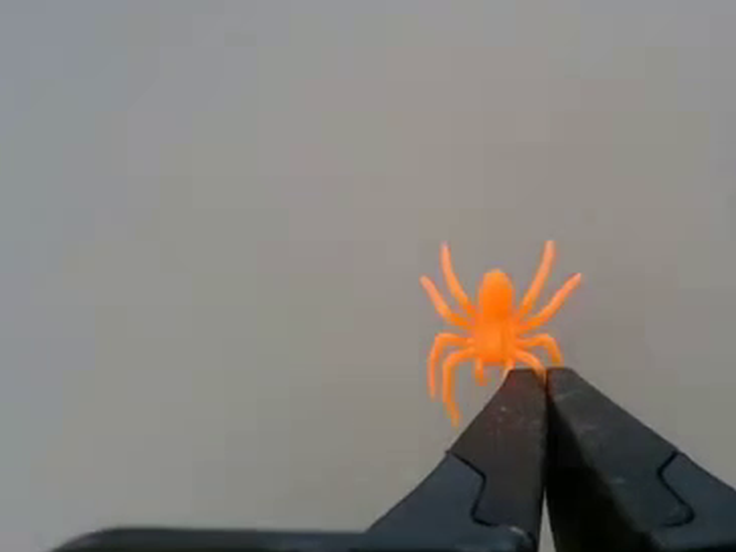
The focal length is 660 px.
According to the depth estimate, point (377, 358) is 5.8 inches from the camera.
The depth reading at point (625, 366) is 5.4 inches.
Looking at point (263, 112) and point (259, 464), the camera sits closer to point (259, 464).
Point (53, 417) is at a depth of 6.2 inches.
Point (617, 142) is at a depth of 5.9 inches.
